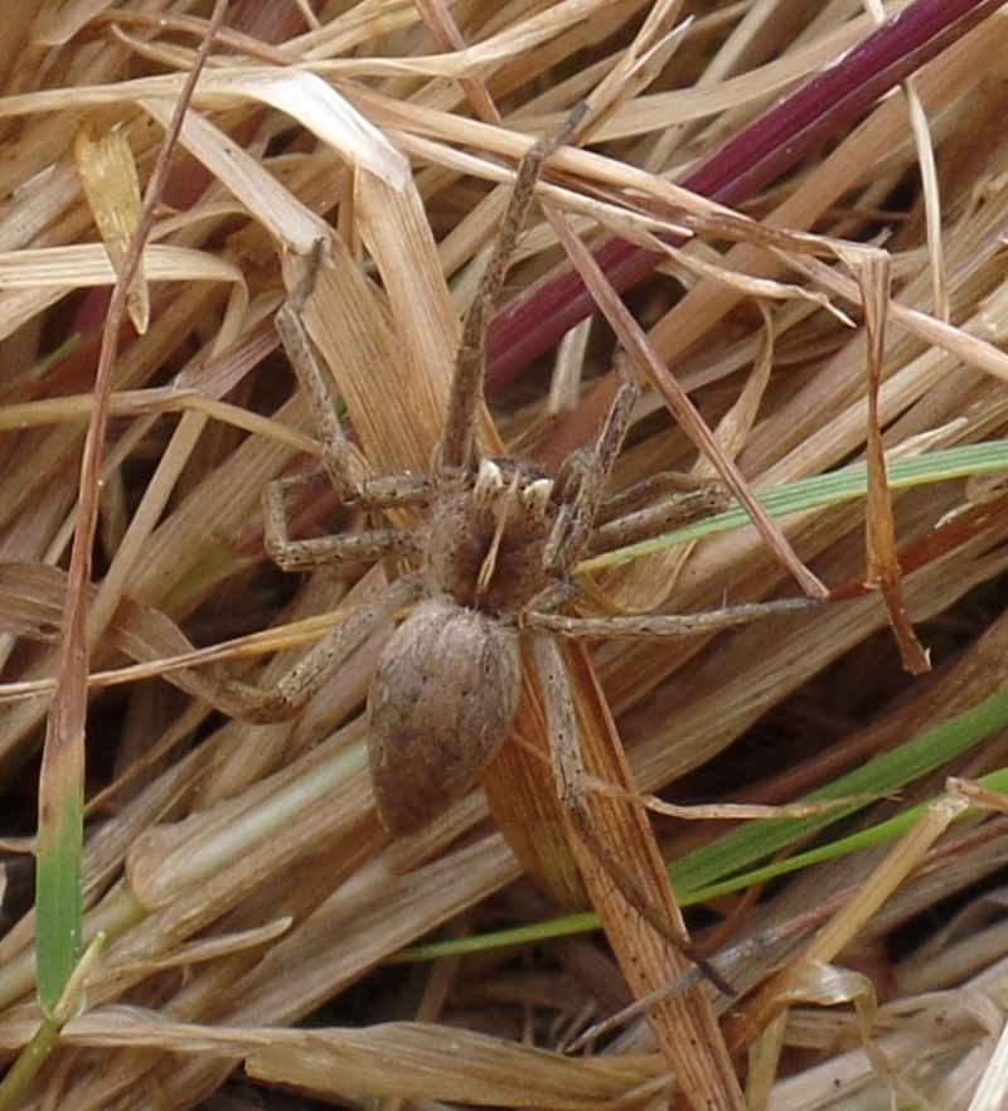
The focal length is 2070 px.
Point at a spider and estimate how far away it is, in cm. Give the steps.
Location: (468, 559)
Opposite edges: (417, 826), (573, 116)
Span in the image = √((573 − 417)² + (826 − 116)²) = 727 px
True span ≈ 2.6 cm
Depth = focal length × true span / span in the image = 2070 × 2.6 / 727 = 7.4 cm
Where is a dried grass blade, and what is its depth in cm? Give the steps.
Location: (877, 459)
Opposite edges: (862, 251), (915, 674)
Span in the image = √((915 − 862)² + (674 − 251)²) = 426 px
True span ≈ 1.4 cm
Depth = focal length × true span / span in the image = 2070 × 1.4 / 426 = 6.8 cm
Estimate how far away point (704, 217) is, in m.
0.068
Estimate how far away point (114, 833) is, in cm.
7.7
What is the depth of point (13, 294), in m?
0.071
